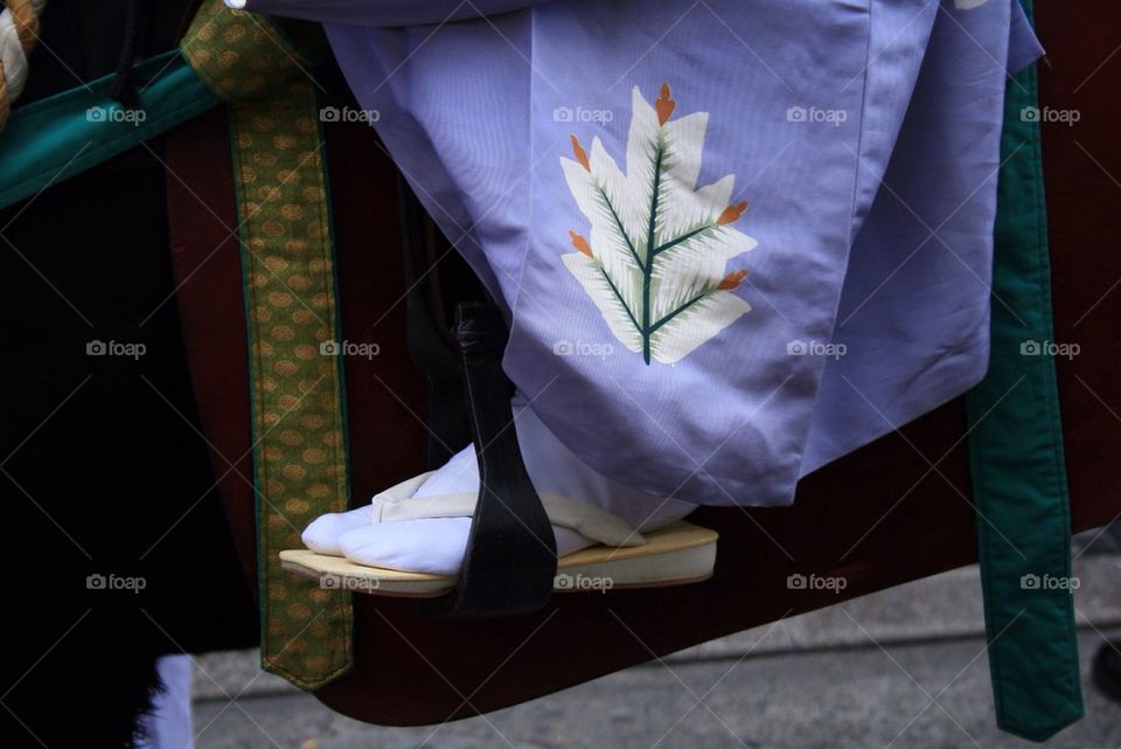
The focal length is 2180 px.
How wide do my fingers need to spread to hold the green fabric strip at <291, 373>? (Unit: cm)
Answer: 5 centimeters
